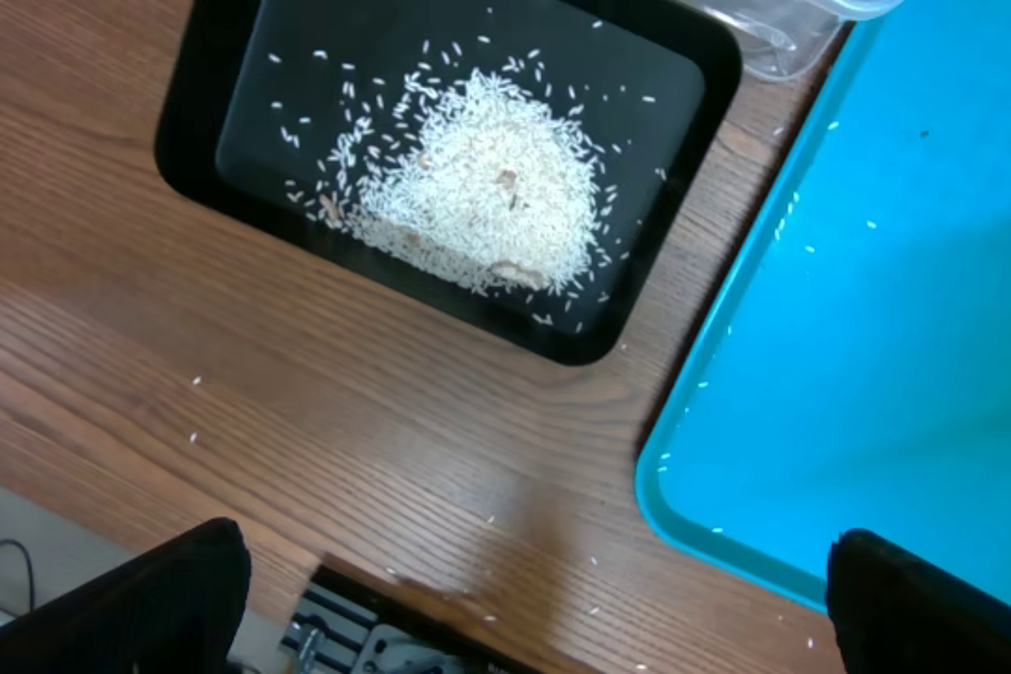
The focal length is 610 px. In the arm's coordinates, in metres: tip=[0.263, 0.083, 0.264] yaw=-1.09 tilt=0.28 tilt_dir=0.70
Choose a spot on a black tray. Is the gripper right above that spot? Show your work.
Black tray: pixel (661, 49)
Spot straight below the gripper: (568, 316)
Offset right in the image ≈ 0.048 m
Offset up in the image ≈ 0.146 m
Image right, in the arm's axes = (cos(yaw), sin(yaw)) = (cos(-1.09), sin(-1.09)) = (0.462, -0.887)
Image up, in the arm's axes = (-sin(yaw), cos(yaw)) = (0.887, 0.462)
Move = offset right × image right + offset up × image up = 0.048 × (0.462, -0.887) + 0.146 × (0.887, 0.462) = (0.152, 0.025) m
New position = tip + move = (0.263, 0.083) + (0.152, 0.025) = (0.415, 0.108) m
Length of the move = √(0.152² + 0.025²) = 0.154 m
Lined up (within 0.02 m)? 0.154 ≥ 0.02, so no
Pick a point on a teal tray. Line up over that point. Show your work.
Teal tray: pixel (903, 399)
Spot straight below the gripper: (568, 316)
Offset right in the image ≈ 0.196 m
Offset up in the image ≈ -0.045 m
Image right, in the arm's axes = (cos(yaw), sin(yaw)) = (cos(-1.09), sin(-1.09)) = (0.462, -0.887)
Image up, in the arm's axes = (-sin(yaw), cos(yaw)) = (0.887, 0.462)
Move = offset right × image right + offset up × image up = 0.196 × (0.462, -0.887) + (-0.045) × (0.887, 0.462) = (0.051, -0.195) m
New position = tip + move = (0.263, 0.083) + (0.051, -0.195) = (0.314, -0.112) m
Length of the move = √(0.051² + (-0.195)²) = 0.202 m
Lined up before the move (within 0.02 m)? 0.202 ≥ 0.02, so no
